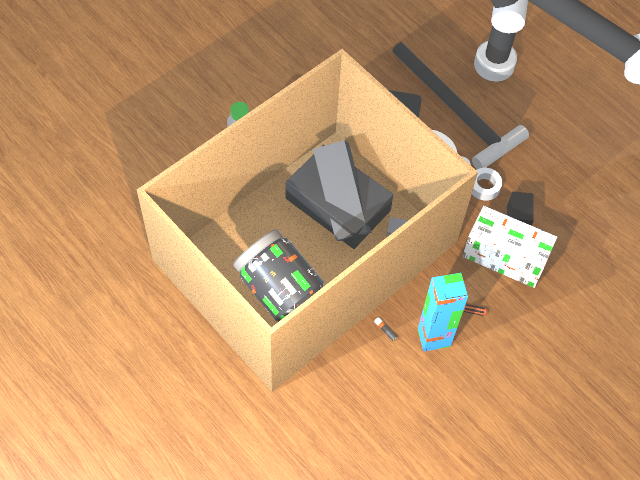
(1) Which has the larger distance to the camera, the box located at (509,246) or pixel (340,18)?
Solution: pixel (340,18)
(2) How far is pixel (52,295) from where the picture was taken? No need to be exact.
Solution: 1.7 m
(3) Estimate depth: the block located at (521,207). No need to be exact.
Solution: 1.8 m
